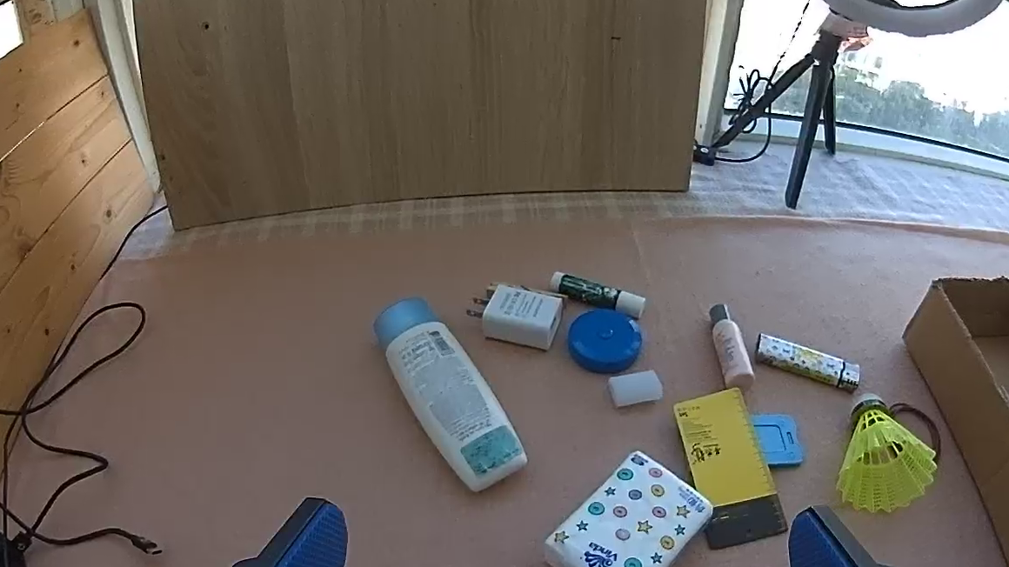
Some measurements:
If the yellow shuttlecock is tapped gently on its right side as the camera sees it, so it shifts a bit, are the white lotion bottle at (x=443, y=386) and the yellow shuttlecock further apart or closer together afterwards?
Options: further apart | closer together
closer together

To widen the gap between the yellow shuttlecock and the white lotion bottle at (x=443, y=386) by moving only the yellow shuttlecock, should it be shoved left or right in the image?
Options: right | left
right

